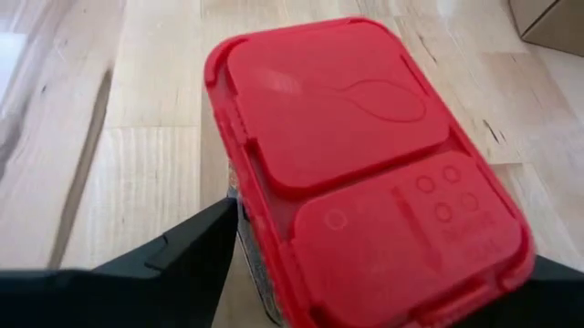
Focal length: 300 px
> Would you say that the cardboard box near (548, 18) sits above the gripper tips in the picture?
Yes.
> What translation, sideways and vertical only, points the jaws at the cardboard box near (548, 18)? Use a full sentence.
The planar move that aligns the end effector with the cardboard box is 15.8 centimetres right and 7.8 centimetres up.
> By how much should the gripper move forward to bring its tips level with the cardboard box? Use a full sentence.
Depth-wise, along the approach, the cardboard box lies in front of the fingers by 12.0 centimetres.
